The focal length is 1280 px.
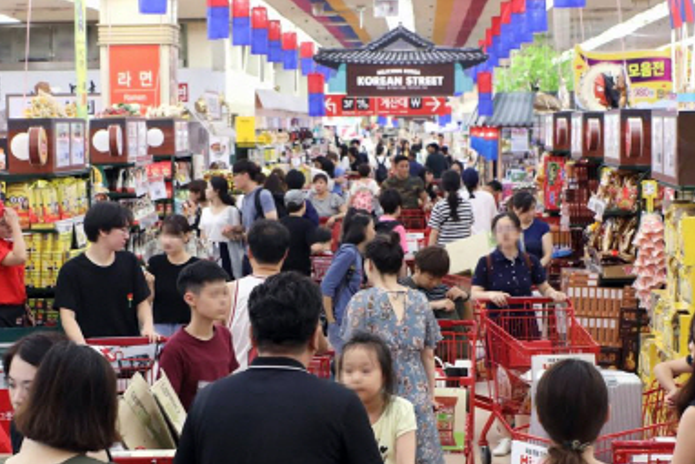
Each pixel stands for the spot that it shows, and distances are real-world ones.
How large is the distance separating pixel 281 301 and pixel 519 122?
19.1 metres

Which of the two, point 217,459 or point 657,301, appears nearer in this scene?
point 217,459

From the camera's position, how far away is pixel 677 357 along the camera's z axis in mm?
6742

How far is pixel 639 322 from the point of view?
886 cm

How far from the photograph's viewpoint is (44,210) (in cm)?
901

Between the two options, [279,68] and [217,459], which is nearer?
[217,459]

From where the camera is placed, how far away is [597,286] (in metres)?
9.31

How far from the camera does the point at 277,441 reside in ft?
9.51

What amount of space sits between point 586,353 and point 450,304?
99 centimetres

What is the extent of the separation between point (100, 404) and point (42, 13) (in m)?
27.7

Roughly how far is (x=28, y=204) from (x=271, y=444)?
20.8ft

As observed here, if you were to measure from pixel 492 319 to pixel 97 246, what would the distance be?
8.16ft

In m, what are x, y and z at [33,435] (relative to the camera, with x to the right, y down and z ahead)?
(-0.68, 0.44, 2.75)

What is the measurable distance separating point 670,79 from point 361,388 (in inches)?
342

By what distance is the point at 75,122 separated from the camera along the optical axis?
9.83 metres

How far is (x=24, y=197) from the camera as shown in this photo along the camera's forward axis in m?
8.85

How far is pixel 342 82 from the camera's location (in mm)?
18455

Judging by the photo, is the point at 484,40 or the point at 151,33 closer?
the point at 151,33

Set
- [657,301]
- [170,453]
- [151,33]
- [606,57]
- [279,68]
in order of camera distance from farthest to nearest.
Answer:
[279,68]
[151,33]
[606,57]
[657,301]
[170,453]

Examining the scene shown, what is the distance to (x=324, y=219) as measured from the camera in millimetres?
13851

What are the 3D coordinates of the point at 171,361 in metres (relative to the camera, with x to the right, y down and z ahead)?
(-0.64, 0.47, 4.65)

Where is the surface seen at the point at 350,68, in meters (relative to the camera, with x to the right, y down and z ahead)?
(0.03, -2.12, 16.68)

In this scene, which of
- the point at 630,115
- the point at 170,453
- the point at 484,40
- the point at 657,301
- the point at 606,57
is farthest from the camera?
the point at 484,40
